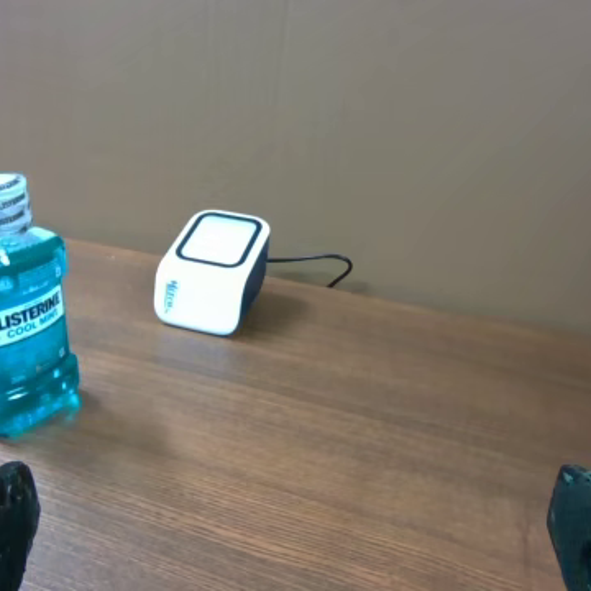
[INFO] the mouthwash bottle side-to-side offset from the fingertips: Left by 17.8 centimeters
[INFO] the mouthwash bottle ahead of fingertips along the tool axis: 22.8 centimeters
